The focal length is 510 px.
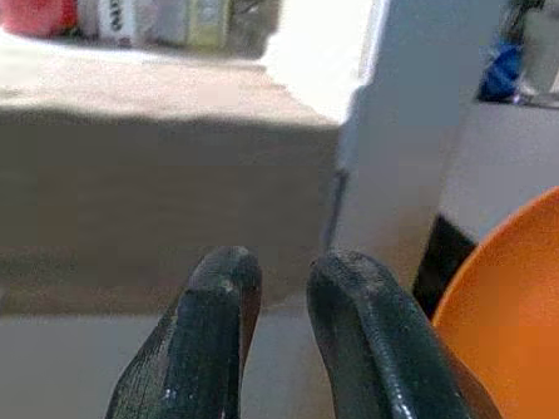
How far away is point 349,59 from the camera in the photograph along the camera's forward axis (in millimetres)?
375

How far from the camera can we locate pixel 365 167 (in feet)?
1.255

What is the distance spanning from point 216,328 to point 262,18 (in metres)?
0.631

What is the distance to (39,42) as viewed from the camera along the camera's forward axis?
526mm

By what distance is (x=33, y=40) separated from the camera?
1.743ft

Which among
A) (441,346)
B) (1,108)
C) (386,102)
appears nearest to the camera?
(441,346)

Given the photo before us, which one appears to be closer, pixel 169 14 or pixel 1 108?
pixel 1 108

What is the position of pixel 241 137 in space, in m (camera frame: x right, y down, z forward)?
(-0.026, -0.048, 0.348)

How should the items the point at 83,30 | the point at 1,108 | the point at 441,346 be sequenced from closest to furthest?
the point at 441,346 < the point at 1,108 < the point at 83,30

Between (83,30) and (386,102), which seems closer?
(386,102)

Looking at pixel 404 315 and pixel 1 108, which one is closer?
pixel 404 315

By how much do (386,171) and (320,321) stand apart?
307 mm

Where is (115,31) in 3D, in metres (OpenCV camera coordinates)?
(-0.192, -0.208, 0.593)

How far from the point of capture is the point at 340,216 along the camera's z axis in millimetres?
398

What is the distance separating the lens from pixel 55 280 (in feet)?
1.181

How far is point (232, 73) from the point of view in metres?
0.474

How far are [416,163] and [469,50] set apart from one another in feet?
0.277

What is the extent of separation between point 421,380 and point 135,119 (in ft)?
0.977

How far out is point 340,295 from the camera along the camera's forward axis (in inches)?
3.23

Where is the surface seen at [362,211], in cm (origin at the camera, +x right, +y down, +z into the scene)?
(6.4, 0.2, 40.0)

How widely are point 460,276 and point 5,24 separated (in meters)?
0.556

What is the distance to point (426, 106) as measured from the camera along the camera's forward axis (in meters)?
0.370
